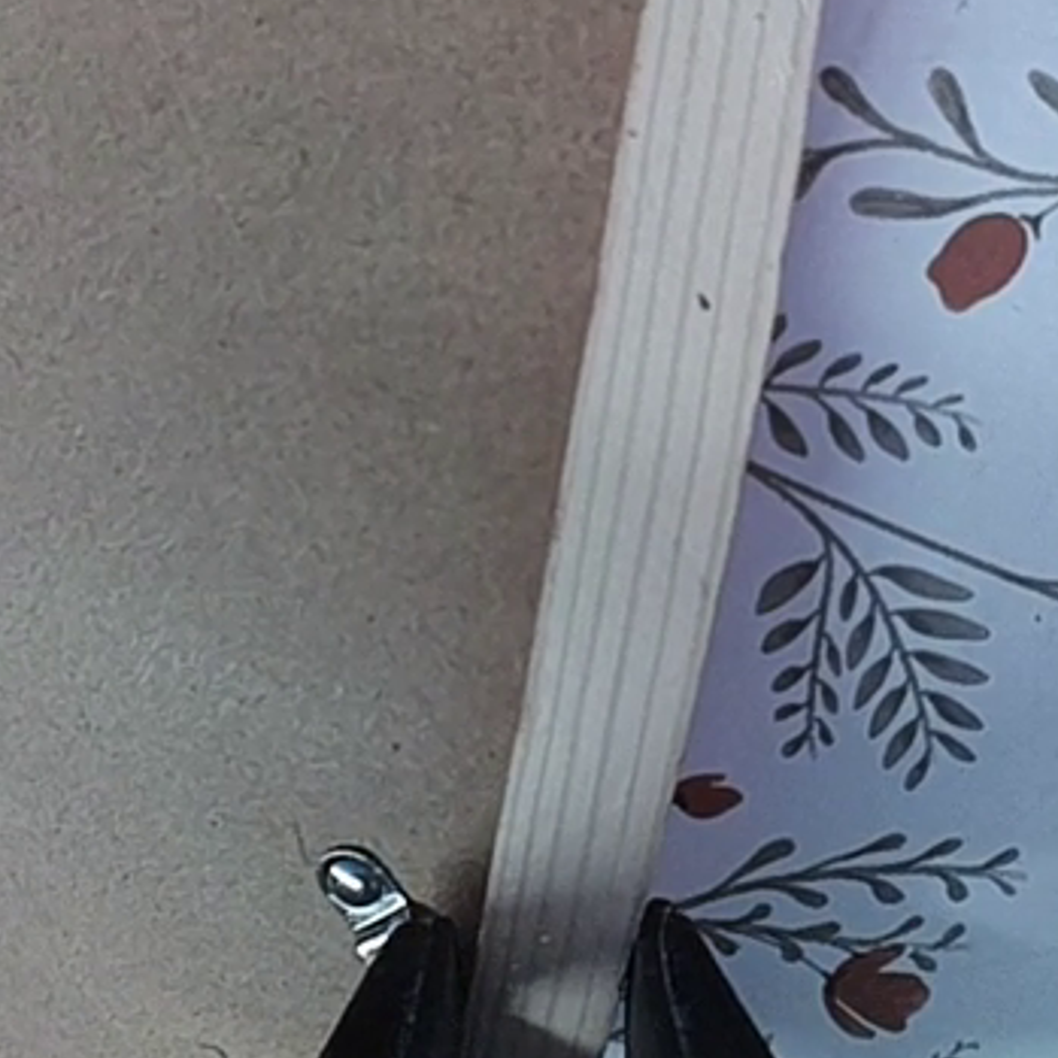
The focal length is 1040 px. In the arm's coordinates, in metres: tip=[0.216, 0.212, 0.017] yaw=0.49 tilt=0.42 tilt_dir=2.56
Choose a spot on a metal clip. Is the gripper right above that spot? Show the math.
Metal clip: pixel (371, 898)
Going straight down, the gripper lands at: (541, 960)
Gap right in the image ≈ -0.019 m
Gap up in the image ≈ 0.002 m
Image right, in the arm's axes = (cos(yaw), sin(yaw)) = (cos(0.49), sin(0.49)) = (0.882, 0.471)
Image up, in the arm's axes = (-sin(yaw), cos(yaw)) = (-0.471, 0.882)
Move = gap right · image right + gap up · image up = -0.019 · (0.882, 0.471) + 0.002 · (-0.471, 0.882) = (-0.018, -0.007) m
New position = tip + move = (0.216, 0.212) + (-0.018, -0.007) = (0.198, 0.205) m
Distance to move = √((-0.018)² + (-0.007)²) = 0.019 m
Lined up (within 0.02 m)? 0.019 < 0.02, so yes
